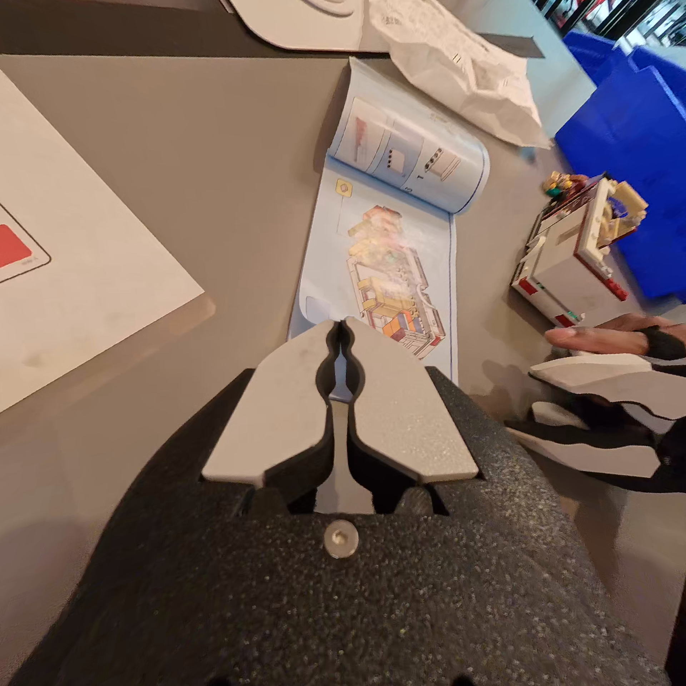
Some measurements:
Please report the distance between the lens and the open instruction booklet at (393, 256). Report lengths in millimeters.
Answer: The range from the camera to the open instruction booklet at (393, 256) is 226 millimeters.
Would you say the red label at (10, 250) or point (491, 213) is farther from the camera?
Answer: Of the red label at (10, 250) and point (491, 213), the one farther from the camera is point (491, 213).
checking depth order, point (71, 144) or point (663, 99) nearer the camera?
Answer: Checking point (71, 144) against point (663, 99), the one with less depth is point (71, 144).
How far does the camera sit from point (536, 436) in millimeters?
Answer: As far as I can tell, point (536, 436) is 188 millimeters from the camera.
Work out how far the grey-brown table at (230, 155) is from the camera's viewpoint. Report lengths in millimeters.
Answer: Measured from the camera, the grey-brown table at (230, 155) is 201 millimeters away.
